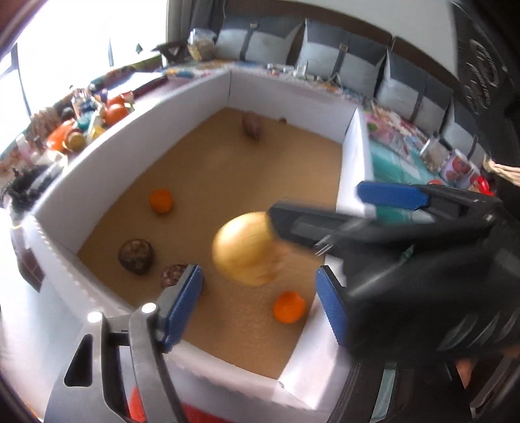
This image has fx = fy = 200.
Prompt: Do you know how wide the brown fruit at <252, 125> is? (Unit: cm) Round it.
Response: 4

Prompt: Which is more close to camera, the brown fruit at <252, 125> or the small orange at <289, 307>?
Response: small orange

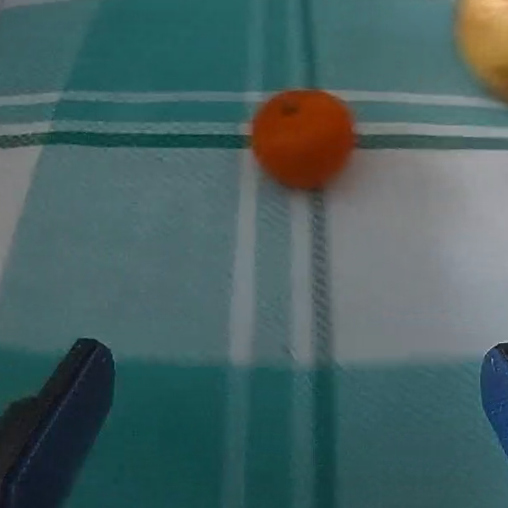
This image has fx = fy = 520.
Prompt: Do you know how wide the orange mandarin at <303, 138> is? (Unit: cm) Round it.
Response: 3

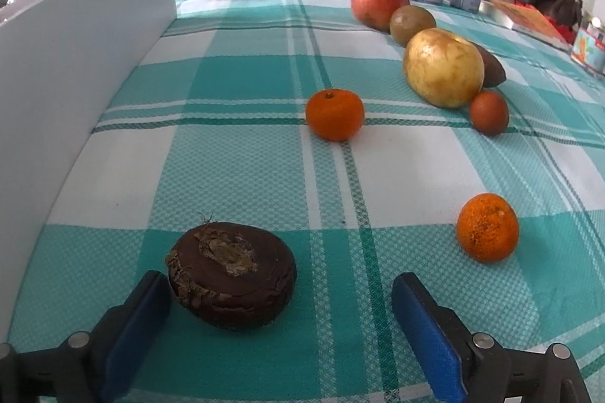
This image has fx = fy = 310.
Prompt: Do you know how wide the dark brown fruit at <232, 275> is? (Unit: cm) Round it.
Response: 5

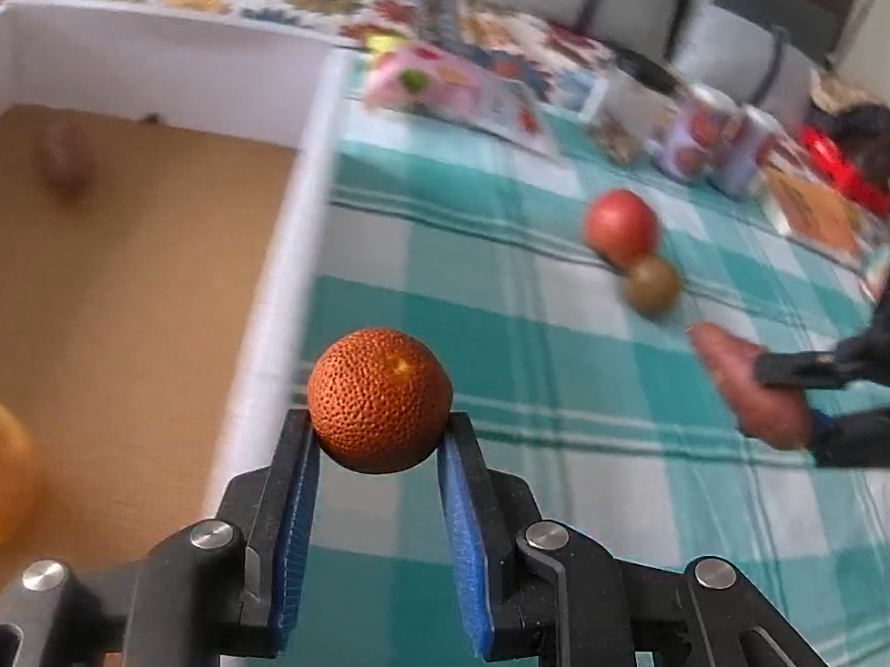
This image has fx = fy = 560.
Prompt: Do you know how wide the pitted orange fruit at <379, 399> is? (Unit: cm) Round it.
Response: 3

